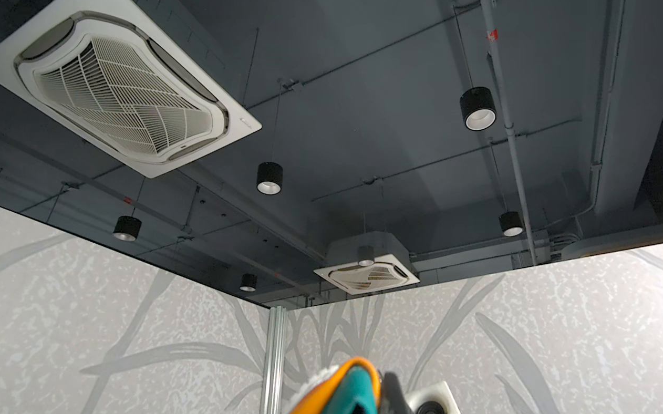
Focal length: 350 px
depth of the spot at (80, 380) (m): 0.54
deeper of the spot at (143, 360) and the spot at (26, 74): spot at (26, 74)
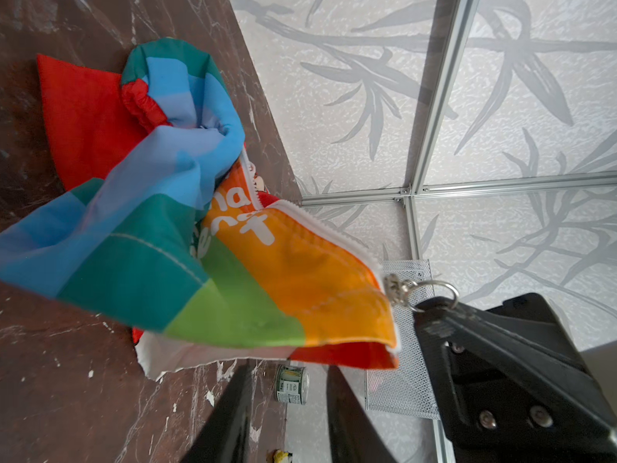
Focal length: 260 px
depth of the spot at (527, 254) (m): 0.79
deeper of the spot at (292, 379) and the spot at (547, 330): spot at (292, 379)
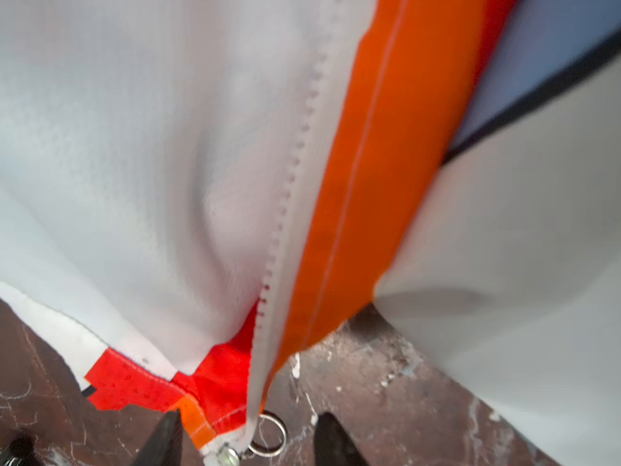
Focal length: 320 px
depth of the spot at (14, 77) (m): 0.05
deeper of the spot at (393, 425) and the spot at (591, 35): spot at (393, 425)
